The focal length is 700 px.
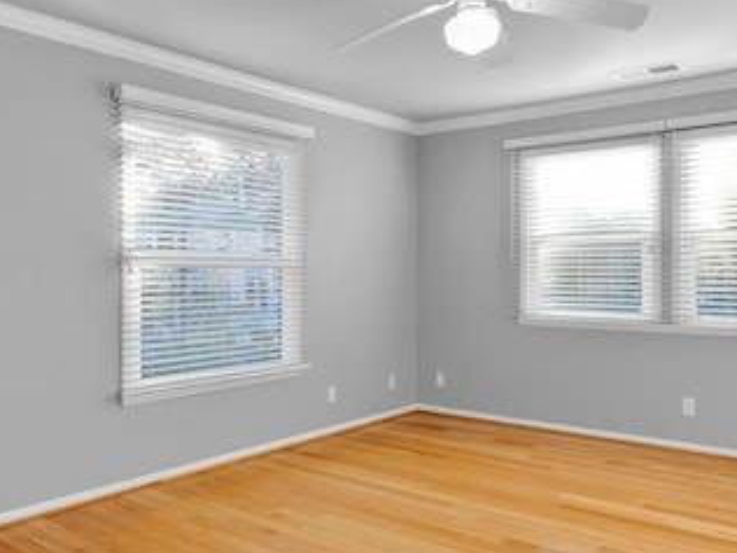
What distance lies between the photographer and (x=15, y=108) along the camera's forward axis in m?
3.51

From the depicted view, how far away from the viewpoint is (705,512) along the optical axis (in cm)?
355

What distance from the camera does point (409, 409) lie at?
6.09 metres

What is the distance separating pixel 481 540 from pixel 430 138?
376 centimetres

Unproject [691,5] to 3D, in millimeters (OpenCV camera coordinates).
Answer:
(1572, -1313, 3382)

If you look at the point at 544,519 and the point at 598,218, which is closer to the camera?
the point at 544,519

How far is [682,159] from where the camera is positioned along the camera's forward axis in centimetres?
474

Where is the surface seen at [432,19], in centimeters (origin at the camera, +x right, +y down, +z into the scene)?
(33, -130, 357)

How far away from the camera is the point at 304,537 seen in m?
3.25

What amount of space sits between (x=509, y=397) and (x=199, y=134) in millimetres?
3123

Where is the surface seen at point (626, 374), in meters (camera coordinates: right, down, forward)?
(1.86, 0.71, 5.01)

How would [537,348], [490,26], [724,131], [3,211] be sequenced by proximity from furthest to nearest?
[537,348]
[724,131]
[3,211]
[490,26]

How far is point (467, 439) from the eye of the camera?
16.8ft

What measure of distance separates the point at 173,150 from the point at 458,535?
8.82 ft

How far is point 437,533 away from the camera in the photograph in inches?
130

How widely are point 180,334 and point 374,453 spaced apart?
5.04ft

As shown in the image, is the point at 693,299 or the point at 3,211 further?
the point at 693,299

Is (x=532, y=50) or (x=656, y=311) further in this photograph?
(x=656, y=311)

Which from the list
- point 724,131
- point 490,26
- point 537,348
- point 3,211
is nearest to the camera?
point 490,26

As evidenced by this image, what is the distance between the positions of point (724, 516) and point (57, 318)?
140 inches

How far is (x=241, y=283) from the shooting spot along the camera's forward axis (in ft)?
15.2

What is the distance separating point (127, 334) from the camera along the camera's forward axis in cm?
395

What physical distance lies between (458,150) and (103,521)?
392 cm
